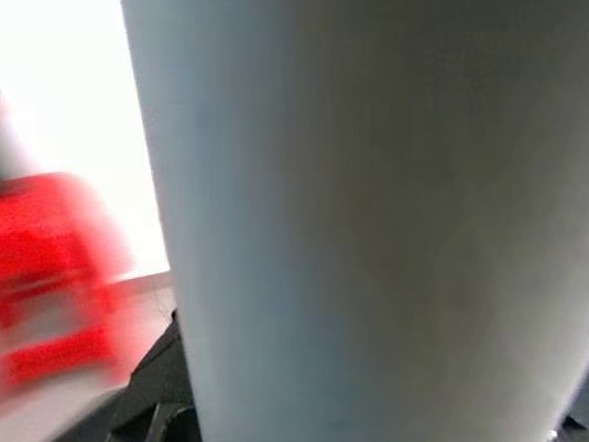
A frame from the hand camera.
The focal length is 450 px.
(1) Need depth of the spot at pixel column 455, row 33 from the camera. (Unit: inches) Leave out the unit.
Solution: 1.4
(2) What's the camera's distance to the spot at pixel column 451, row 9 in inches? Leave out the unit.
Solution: 1.4
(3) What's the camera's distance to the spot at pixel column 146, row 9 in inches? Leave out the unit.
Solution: 1.6
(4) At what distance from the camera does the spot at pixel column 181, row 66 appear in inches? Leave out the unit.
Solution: 1.7
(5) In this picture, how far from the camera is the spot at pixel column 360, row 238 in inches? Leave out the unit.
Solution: 1.7
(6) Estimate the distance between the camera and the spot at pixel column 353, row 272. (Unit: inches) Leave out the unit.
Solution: 1.8
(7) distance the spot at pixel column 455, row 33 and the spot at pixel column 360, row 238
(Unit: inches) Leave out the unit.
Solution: 0.8
